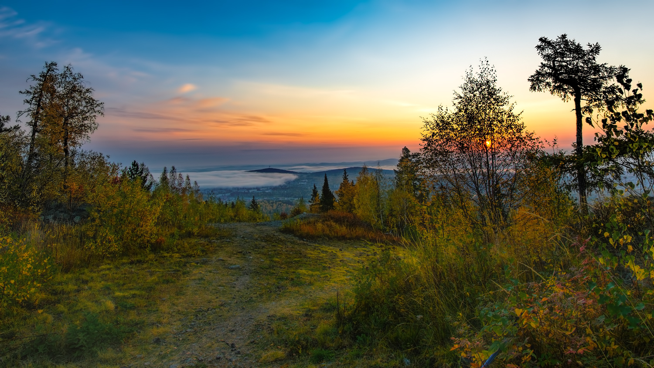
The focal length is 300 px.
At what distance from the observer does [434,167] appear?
10211 millimetres

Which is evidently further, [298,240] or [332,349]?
[298,240]

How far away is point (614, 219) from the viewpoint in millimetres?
2736

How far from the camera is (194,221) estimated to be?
13.2 m

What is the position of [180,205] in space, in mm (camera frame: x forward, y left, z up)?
(15617, 7675, -1140)

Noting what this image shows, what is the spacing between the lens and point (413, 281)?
513cm

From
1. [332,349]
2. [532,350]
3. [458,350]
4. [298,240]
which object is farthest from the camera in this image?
[298,240]

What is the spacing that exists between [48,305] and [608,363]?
7.64m

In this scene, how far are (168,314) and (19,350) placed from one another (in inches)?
75.5

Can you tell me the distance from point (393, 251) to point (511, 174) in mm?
5985

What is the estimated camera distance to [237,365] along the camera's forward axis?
3.94m

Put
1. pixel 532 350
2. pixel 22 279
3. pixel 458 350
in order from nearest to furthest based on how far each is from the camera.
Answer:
pixel 532 350 → pixel 458 350 → pixel 22 279

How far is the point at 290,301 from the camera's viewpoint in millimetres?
6477

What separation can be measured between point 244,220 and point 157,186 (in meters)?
14.3

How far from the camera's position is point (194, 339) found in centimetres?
465

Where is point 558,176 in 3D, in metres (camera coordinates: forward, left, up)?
(8.77, -6.79, 0.22)

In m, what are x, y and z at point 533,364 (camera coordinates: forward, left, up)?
(2.52, -1.74, -1.52)

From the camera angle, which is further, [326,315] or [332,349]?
[326,315]

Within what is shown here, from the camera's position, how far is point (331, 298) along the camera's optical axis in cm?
642

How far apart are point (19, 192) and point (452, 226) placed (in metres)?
15.0

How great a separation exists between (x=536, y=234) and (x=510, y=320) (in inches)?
122

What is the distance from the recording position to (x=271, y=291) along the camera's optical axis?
23.4 ft

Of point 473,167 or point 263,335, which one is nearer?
point 263,335
